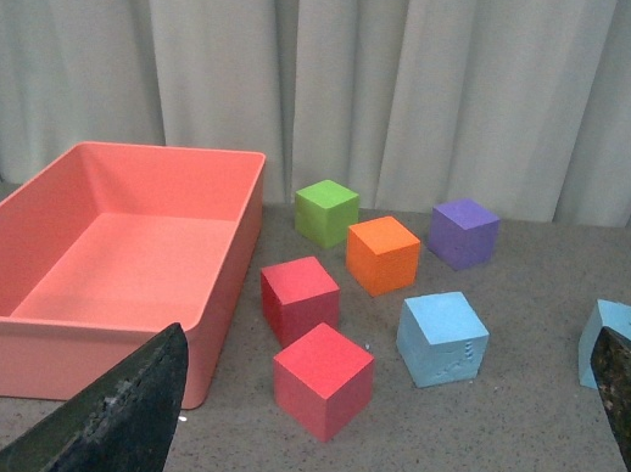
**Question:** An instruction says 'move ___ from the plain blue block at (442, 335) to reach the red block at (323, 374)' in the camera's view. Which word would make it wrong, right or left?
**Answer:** Right.

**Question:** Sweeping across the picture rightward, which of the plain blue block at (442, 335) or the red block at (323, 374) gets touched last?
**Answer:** The plain blue block.

